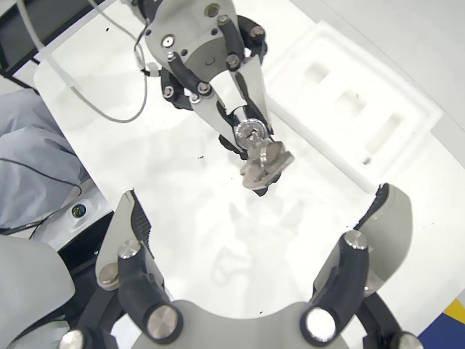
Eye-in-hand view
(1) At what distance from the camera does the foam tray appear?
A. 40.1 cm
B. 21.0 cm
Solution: A.
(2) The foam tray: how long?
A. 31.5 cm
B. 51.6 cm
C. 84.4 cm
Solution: A.
